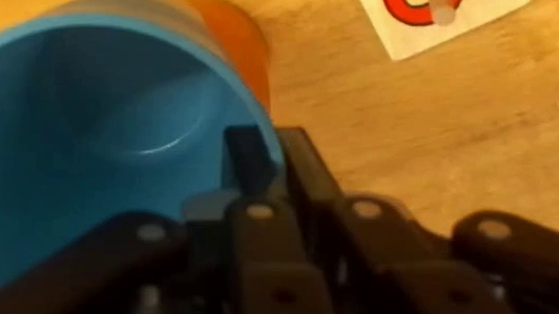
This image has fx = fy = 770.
Q: Point (515, 103) vs point (161, 114): is the first one nearer the camera? (yes/no)
A: no
Q: Could you estimate how far the blue cup @ (89, 147) is from the camera (cm)? Round it.
A: 23cm
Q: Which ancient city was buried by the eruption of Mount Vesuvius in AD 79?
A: The Roman city of Pompeii was buried by the eruption.
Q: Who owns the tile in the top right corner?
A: Can't tell from the photo
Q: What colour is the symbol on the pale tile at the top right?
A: Red
Q: Depth of point (460, 81) from the viewer (cm)? Round it.
A: 32cm
Q: how far away is point (274, 50) from the camera in this shot
Give it in cm. Round it.
A: 32cm
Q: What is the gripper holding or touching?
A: The rim of a cup
